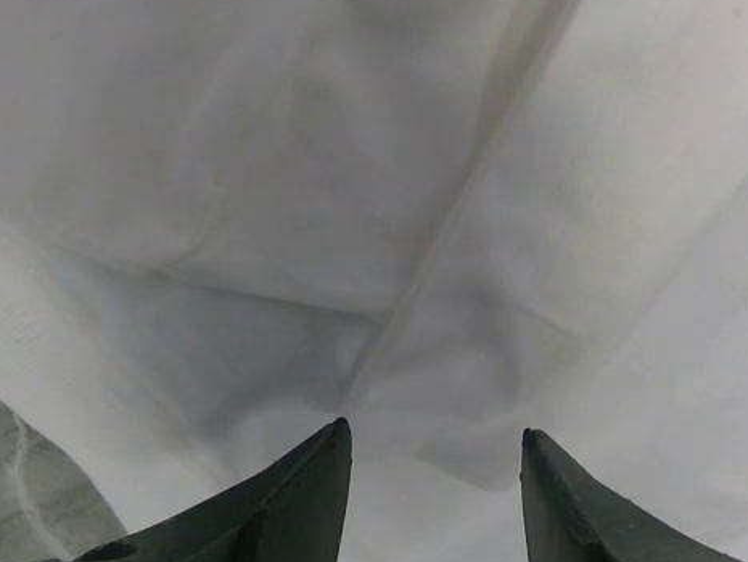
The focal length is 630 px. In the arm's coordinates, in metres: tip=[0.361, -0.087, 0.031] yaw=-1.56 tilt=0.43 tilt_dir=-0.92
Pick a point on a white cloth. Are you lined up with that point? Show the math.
White cloth: at (649, 218)
Spot straight below the gripper: (413, 396)
Gap right in the picture: about 0.055 m
Gap up in the picture: about 0.044 m
Picture right, in the arm's axes = (cos(yaw), sin(yaw)) = (cos(-1.56), sin(-1.56)) = (0.011, -1.000)
Picture up, in the arm's axes = (-sin(yaw), cos(yaw)) = (1.000, 0.011)
Move = gap right * picture right + gap up * picture up = 0.055 * (0.011, -1.000) + 0.044 * (1.000, 0.011) = (0.045, -0.055) m
New position = tip + move = (0.361, -0.087) + (0.045, -0.055) = (0.406, -0.142) m
Distance to move = sqrt(0.045^2 + (-0.055)^2) = 0.071 m
Lined up (within 0.02 m)? 0.071 >= 0.02, so no
